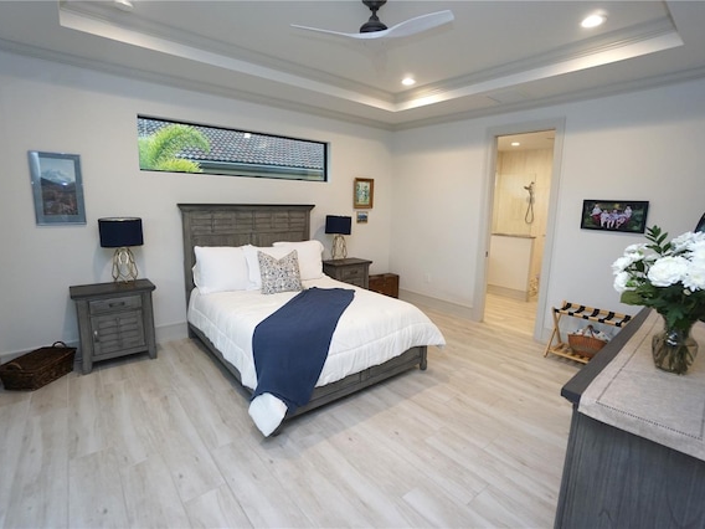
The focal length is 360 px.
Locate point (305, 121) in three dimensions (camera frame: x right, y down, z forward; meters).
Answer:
(-0.57, -1.78, 4.49)

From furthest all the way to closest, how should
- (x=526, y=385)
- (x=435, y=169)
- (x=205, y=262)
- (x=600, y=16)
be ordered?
(x=435, y=169), (x=205, y=262), (x=526, y=385), (x=600, y=16)

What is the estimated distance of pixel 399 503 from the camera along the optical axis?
72.5 inches

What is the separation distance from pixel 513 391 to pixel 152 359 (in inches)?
128

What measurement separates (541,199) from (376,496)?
5785 mm

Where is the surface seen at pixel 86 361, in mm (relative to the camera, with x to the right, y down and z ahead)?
(-2220, 816, 3106)

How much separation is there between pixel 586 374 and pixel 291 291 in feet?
8.78

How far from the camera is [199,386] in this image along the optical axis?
2.96 meters

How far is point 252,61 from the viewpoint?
11.1 feet

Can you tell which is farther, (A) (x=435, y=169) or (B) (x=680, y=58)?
(A) (x=435, y=169)

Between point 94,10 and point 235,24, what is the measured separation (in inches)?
36.9

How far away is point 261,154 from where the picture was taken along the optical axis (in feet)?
14.1

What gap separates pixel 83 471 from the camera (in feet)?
6.73

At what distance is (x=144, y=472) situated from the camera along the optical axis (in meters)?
2.04

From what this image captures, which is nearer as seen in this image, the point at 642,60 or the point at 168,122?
the point at 642,60

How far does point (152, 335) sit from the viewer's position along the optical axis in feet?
11.1

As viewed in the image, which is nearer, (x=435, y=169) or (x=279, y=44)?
(x=279, y=44)

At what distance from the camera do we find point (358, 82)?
400 cm

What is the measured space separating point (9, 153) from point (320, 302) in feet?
8.98

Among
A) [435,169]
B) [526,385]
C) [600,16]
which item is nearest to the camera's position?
[600,16]

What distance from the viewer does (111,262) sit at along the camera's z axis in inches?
137

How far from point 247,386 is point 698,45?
12.8 ft

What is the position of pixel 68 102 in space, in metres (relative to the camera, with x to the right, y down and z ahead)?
(-2.39, -1.37, 3.15)
